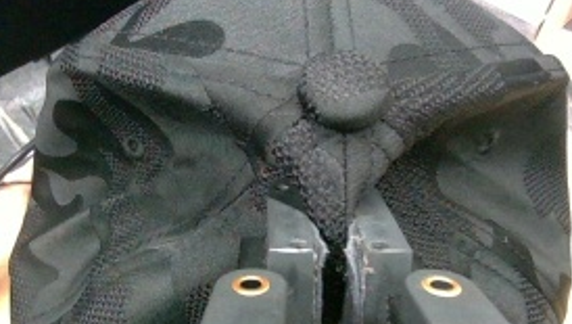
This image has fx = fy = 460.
From where this photo was taken, how far away is the surface at 539,17, in m?
1.42 metres.
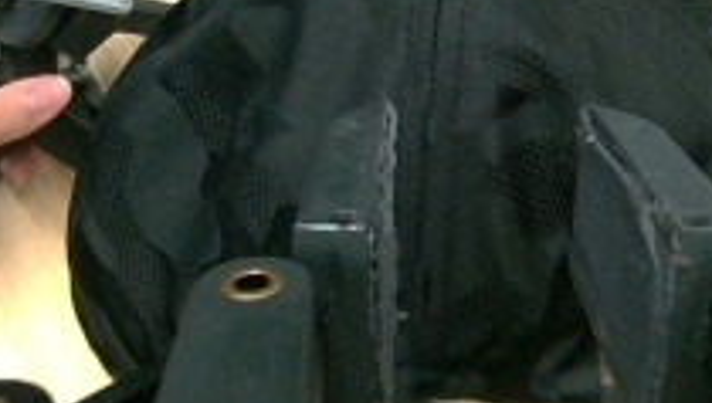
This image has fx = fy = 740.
From where this photo was taken, how far away is the surface at 188,79, in m?
0.15 metres.
